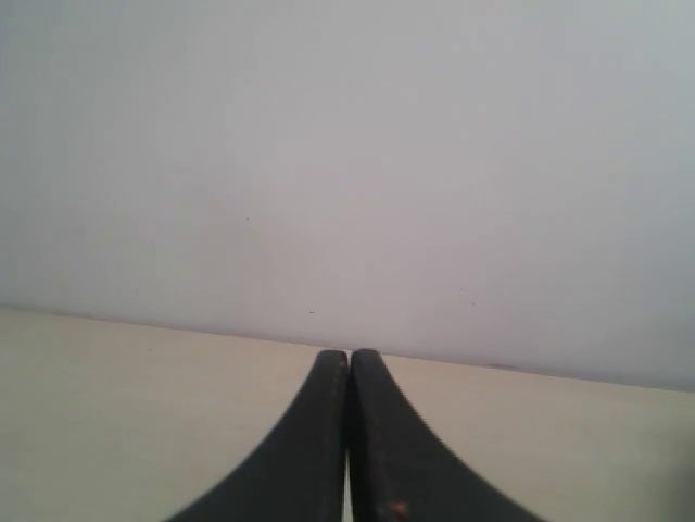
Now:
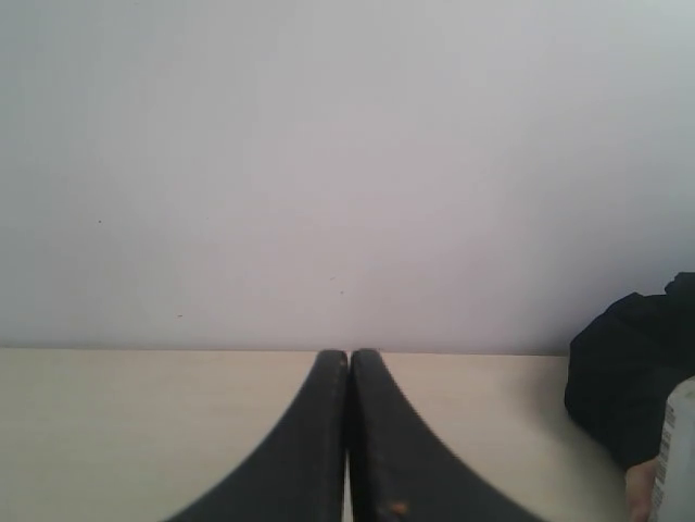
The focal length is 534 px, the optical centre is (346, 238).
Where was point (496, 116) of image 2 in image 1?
[664, 126]
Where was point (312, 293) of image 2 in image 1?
[441, 300]
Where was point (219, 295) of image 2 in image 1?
[350, 294]
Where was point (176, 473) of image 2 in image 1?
hidden
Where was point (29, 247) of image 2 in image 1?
[188, 235]
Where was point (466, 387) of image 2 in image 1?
[607, 418]
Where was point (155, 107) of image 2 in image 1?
[307, 111]
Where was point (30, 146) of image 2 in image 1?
[196, 144]
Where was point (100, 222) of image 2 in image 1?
[249, 216]
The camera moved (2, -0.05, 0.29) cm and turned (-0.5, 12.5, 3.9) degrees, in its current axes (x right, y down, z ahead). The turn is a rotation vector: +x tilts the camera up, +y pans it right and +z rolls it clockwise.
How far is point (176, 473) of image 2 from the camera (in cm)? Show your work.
Match in image 1: hidden, so can't triangulate
Estimated depth ≈ 46.2 cm
